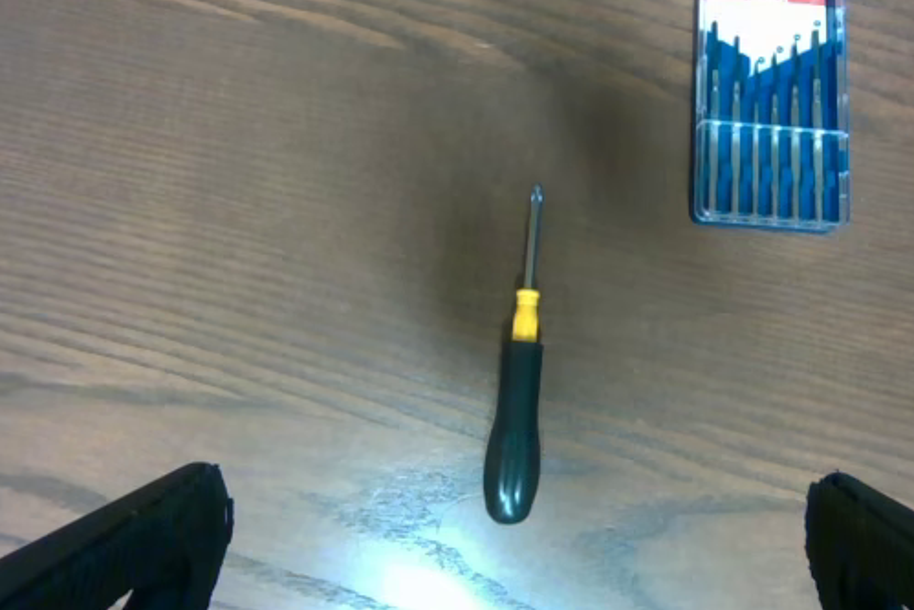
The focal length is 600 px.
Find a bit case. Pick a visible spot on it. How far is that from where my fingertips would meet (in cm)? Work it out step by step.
Where the fingertips would meet: pixel (514, 503), depth: about 9.5 cm
Bit case: pixel (770, 110), depth: about 28.6 cm
Ahead = object depth - fingertip depth = 28.6 - 9.5 = 19.1 cm
Right of the fingertips: about 12.1 cm
Down from the fingertips: about -12.1 cm
Total distance = sqrt(ahead^2 + right^2 + down^2) = sqrt(19.1^2 + 12.1^2 + (-12.1)^2) = 25.6 cm
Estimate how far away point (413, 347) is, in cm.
27.3
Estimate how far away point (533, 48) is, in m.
0.297
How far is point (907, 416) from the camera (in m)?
0.272
